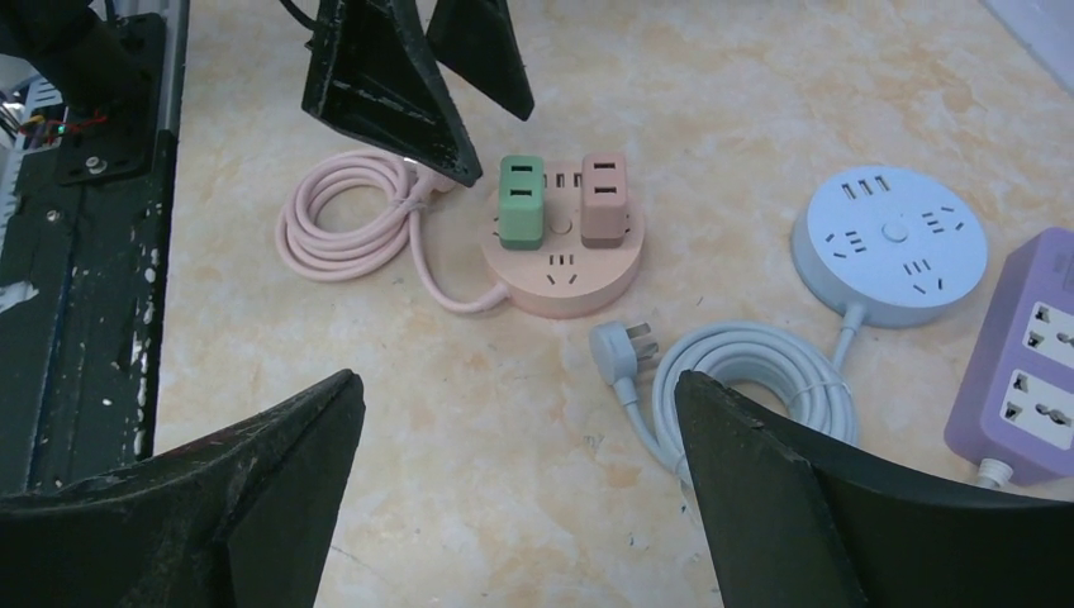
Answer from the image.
Taking error as where the robot ended minus where it should be, in image x increasing rightward: if it should be at the green plug near column 519, row 227 but ended at the purple power strip near column 1012, row 414, is the error positive or negative?
(A) negative
(B) positive

B

Turn the picture upside down. Is the purple power strip near column 1012, row 414 now to the left or right of the green plug near column 519, row 227?
(A) right
(B) left

B

With a dark bar growing down from the image's top, would the purple power strip near column 1012, row 414 stay uncovered longer than the green plug near column 519, row 227?
(A) yes
(B) no

A

